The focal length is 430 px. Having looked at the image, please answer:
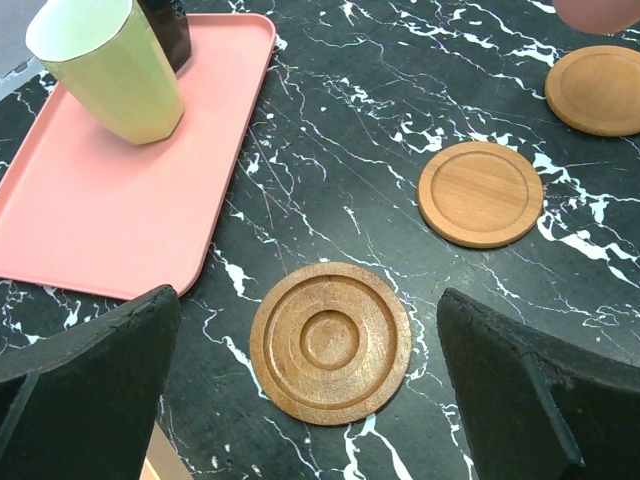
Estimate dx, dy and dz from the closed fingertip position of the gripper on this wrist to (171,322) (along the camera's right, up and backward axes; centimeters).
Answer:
(-4.4, -0.8, 0.9)

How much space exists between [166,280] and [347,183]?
162 millimetres

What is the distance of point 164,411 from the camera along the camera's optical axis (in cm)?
29.5

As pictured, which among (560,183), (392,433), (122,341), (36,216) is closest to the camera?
(122,341)

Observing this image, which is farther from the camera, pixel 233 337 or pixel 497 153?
pixel 497 153

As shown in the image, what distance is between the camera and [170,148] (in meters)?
0.392

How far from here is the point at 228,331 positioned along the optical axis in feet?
1.026

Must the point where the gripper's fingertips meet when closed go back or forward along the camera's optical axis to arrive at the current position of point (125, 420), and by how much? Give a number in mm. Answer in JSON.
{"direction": "back", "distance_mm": 43}

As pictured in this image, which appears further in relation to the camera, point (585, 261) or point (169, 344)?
point (585, 261)

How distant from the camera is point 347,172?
35.4cm

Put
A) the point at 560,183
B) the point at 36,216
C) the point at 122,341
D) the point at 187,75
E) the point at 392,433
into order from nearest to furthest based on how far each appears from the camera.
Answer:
1. the point at 122,341
2. the point at 392,433
3. the point at 560,183
4. the point at 36,216
5. the point at 187,75

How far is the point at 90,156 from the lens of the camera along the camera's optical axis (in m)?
0.403

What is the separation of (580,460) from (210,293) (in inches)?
11.24

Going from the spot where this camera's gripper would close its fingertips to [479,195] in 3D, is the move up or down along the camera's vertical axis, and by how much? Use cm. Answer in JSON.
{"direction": "up", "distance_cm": 5.2}

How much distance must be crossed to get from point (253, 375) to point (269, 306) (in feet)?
0.158

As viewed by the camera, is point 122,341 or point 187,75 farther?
point 187,75

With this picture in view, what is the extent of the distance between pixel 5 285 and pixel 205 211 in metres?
0.183

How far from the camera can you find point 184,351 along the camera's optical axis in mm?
311

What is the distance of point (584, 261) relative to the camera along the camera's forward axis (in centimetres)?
29.5

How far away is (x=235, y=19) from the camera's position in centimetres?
44.2

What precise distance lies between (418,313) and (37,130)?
0.398 metres

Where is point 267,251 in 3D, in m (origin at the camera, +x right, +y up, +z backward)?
(-0.041, -0.009, -0.335)

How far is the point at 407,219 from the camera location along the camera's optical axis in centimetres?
32.9

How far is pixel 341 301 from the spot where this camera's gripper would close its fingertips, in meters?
0.154

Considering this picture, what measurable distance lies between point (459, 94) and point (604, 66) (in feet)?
0.378

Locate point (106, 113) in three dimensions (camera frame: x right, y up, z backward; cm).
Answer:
(-17.2, 10.2, -34.5)

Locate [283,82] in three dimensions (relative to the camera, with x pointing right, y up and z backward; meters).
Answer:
(-0.034, 0.148, -0.407)
